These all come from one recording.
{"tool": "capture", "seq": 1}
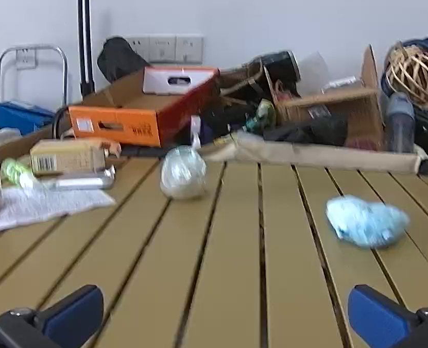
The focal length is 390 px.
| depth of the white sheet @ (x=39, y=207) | 47.5 cm |
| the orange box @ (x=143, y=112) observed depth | 72.2 cm |
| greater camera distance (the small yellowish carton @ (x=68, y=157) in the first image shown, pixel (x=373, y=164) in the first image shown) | pixel (x=373, y=164) in the first image shown |
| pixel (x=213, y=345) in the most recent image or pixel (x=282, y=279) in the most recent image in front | pixel (x=213, y=345) in the most recent image |
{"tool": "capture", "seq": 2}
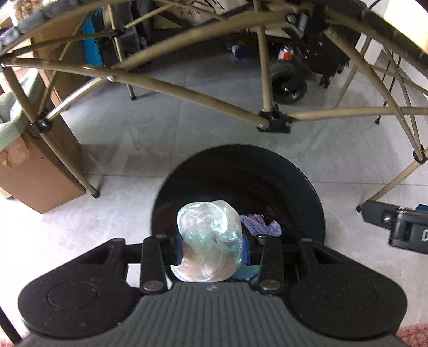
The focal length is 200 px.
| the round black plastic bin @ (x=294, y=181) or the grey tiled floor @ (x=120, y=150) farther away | the grey tiled floor |
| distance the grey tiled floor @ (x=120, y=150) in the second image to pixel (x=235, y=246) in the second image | 58.8 cm |
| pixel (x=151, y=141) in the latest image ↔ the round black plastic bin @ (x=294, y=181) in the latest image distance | 48.3 cm |
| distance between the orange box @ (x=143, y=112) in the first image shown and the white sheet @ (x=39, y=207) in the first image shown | 31.1 cm |
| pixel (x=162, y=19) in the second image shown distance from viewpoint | 51.1 cm |
